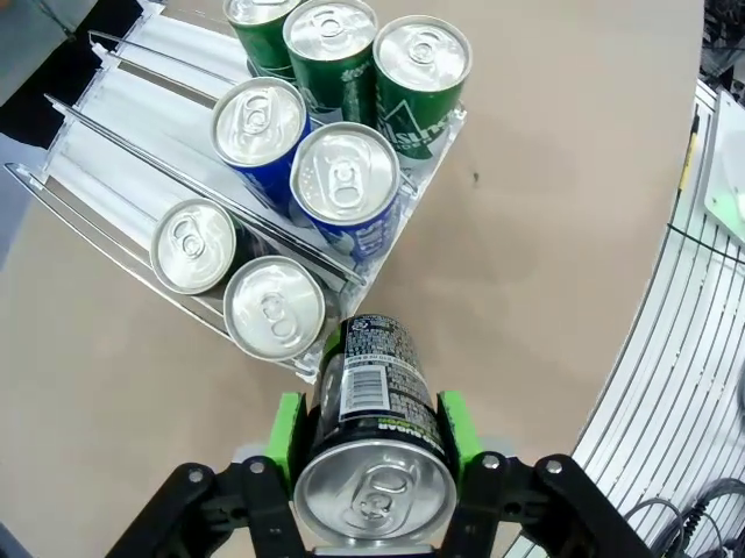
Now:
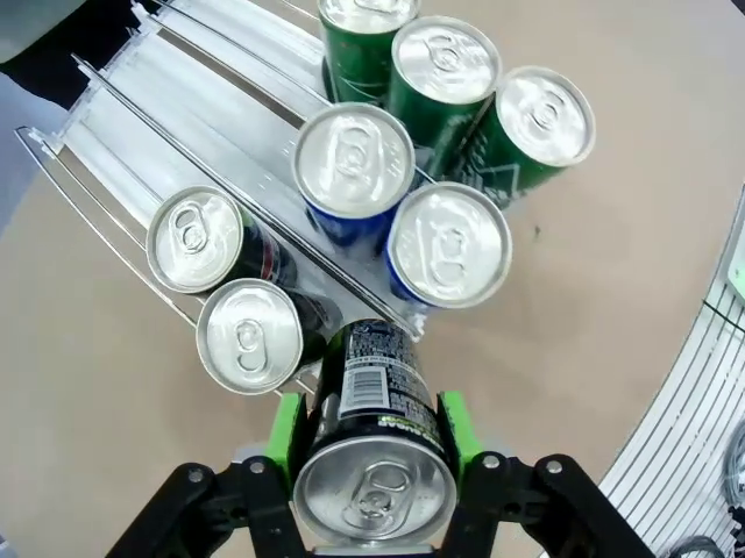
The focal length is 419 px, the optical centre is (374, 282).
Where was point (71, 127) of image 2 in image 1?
[53, 158]
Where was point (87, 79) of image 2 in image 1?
[62, 116]
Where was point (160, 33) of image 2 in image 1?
[120, 66]
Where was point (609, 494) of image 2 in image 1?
[619, 443]
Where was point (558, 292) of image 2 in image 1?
[507, 231]
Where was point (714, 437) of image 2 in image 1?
[722, 372]
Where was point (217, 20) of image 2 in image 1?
[166, 46]
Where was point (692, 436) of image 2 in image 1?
[697, 373]
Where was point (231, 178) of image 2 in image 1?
[192, 177]
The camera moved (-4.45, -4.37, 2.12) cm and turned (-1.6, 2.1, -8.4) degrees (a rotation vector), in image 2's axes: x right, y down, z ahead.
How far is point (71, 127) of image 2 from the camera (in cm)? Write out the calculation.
Match in image 1: (53, 158)
Lens distortion: too large to triangulate
Depth by eye ≈ 30.4 cm
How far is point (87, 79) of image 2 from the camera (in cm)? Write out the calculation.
Match in image 1: (62, 116)
Lens distortion: too large to triangulate
Depth by eye ≈ 30.5 cm
